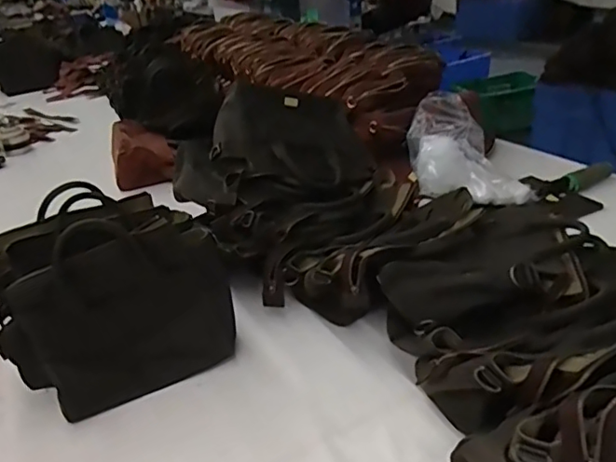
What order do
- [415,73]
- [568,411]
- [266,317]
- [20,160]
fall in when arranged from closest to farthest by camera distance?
[568,411]
[266,317]
[415,73]
[20,160]

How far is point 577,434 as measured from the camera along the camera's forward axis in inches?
17.15

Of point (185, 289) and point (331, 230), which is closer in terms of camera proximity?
point (185, 289)

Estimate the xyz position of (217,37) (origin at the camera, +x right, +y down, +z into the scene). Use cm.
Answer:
(-30.3, -64.7, 184.4)

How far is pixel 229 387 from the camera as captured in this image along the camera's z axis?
0.72 m

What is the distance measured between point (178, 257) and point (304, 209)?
243mm

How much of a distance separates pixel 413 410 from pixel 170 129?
1120 mm

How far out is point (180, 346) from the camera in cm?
75.1

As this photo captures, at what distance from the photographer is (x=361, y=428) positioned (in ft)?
2.15

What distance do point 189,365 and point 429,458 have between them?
1.083ft

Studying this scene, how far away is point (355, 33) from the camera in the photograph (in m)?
1.59

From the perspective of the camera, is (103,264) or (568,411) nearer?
(568,411)

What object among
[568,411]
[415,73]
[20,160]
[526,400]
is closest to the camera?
[568,411]

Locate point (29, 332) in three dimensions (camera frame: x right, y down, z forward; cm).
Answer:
(-35.2, 12.8, 68.1)

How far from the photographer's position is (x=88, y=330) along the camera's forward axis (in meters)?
0.70

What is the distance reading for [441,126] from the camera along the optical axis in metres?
1.18

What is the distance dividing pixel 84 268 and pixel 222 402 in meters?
0.25

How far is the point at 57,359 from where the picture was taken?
0.69 m

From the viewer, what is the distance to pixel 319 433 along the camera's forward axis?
647mm

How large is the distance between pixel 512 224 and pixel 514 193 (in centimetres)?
29.2

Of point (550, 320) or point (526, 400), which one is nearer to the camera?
point (526, 400)

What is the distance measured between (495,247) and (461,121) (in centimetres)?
51.9

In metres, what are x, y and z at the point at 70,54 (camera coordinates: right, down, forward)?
(-1.110, -0.826, 2.530)
